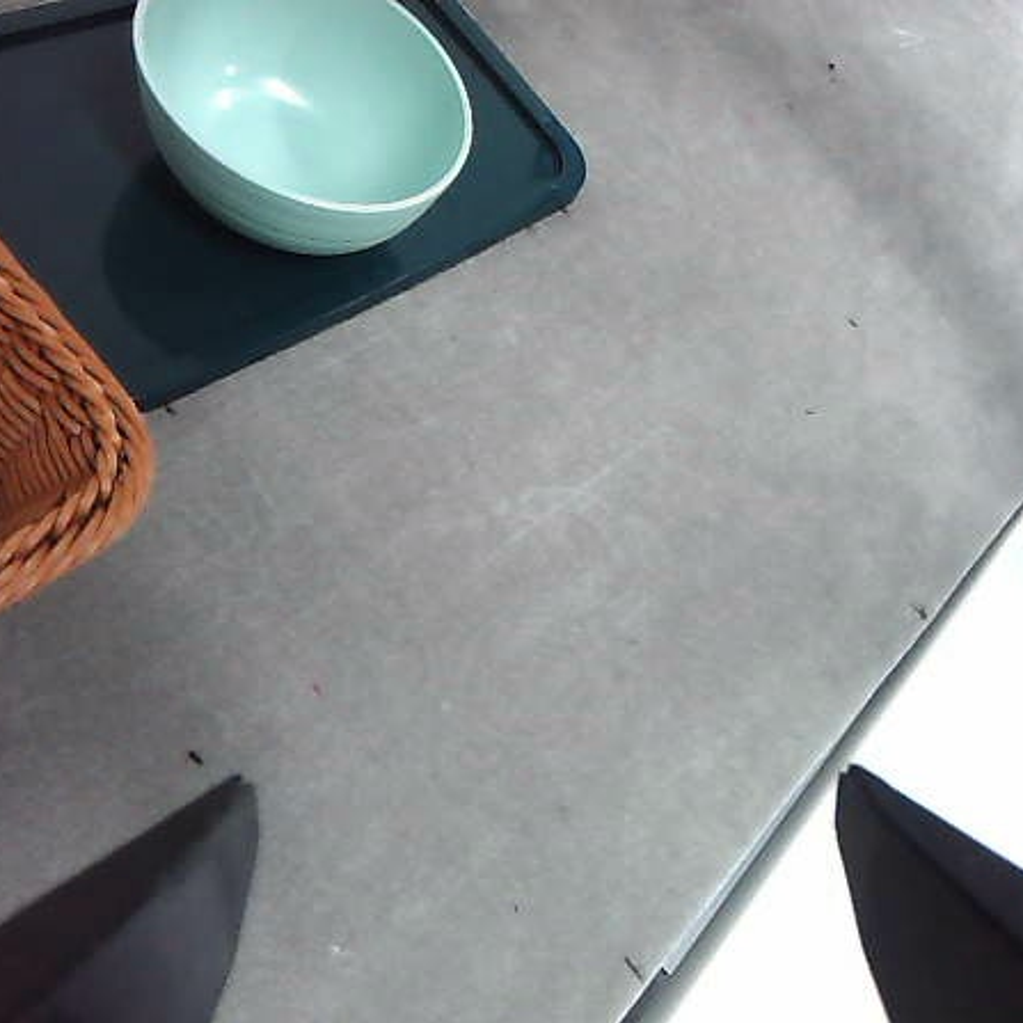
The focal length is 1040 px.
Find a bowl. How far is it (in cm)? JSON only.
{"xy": [296, 113], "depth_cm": 43.1}
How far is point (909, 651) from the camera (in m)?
0.471
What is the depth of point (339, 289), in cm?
41.3
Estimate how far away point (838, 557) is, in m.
0.471
